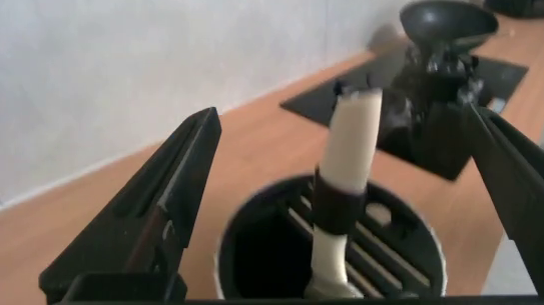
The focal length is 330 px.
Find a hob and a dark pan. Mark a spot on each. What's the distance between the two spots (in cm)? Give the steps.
Hob: at (505, 77), depth ≈ 89.6 cm
Dark pan: at (449, 19), depth ≈ 99.7 cm
Difference across the image ≈ 22.6 cm
Depth difference = 99.7 - 89.6 = 10.1 cm
Total distance = √(difference across the image² + depth difference²) = √(22.6² + 10.1²) = 24.8 cm
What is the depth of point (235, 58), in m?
0.675
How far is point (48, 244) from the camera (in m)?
0.389
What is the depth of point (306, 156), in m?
0.583
